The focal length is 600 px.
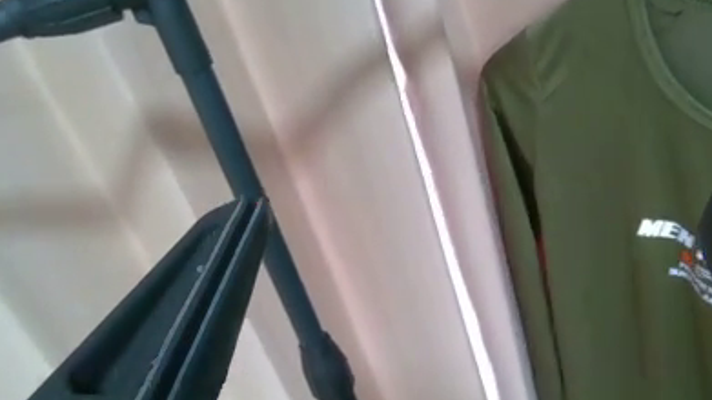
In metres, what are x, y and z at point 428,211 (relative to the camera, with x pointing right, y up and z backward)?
(0.073, -0.012, -0.595)

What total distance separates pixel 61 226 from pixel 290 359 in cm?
25.2

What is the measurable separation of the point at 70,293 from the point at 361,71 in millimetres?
331

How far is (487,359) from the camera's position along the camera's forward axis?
686 mm

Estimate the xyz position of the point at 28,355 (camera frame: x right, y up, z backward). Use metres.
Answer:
(-0.290, -0.140, -0.564)

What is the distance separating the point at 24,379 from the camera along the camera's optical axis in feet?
1.916

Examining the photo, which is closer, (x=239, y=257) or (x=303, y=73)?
(x=239, y=257)

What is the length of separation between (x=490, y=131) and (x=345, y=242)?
0.194m

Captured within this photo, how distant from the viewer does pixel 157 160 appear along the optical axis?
539 millimetres

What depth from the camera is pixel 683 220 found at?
47.6 cm

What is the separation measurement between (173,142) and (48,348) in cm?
22.0

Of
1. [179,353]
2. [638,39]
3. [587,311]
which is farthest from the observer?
[587,311]

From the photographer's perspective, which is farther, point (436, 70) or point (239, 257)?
point (436, 70)

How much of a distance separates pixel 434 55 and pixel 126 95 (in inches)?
10.08

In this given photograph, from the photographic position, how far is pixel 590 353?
0.632m

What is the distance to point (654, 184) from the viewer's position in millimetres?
480

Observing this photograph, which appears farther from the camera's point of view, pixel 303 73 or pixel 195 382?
pixel 303 73

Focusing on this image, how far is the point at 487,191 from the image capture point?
0.584m

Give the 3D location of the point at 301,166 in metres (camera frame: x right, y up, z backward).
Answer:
(-0.053, 0.033, -0.614)

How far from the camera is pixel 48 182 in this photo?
54.6cm

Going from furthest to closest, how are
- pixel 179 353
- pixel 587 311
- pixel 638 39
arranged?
1. pixel 587 311
2. pixel 638 39
3. pixel 179 353

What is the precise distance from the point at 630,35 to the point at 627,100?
0.053 m

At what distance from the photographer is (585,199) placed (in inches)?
21.35
